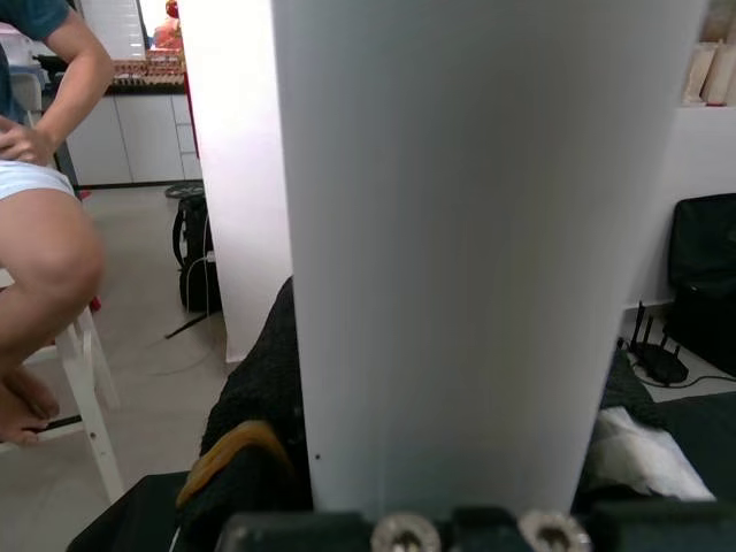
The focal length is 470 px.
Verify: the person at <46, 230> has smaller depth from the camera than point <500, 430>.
nope
